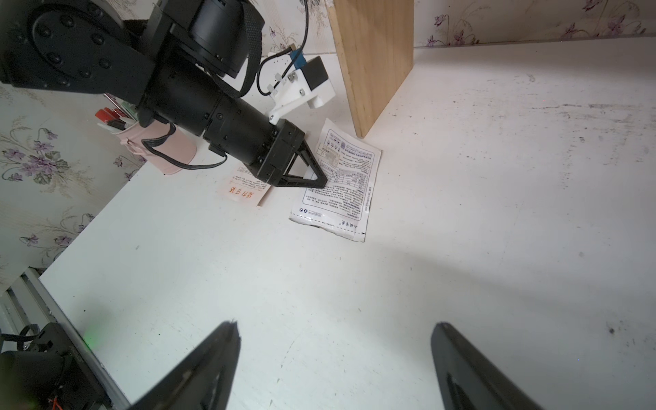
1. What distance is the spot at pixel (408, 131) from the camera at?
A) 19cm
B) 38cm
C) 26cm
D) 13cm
B)
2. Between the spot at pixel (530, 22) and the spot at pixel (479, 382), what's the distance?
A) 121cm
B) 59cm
B)
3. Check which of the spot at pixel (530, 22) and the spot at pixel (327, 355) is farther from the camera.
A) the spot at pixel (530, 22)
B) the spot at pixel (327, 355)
A)
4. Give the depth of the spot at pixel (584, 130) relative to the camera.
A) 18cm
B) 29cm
B)
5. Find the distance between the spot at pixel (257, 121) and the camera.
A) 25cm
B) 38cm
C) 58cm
A)
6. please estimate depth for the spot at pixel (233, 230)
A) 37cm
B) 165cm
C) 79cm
A)
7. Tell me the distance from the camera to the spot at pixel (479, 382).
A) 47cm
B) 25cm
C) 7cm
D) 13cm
C)
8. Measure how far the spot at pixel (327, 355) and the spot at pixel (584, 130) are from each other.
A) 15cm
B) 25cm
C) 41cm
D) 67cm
C)
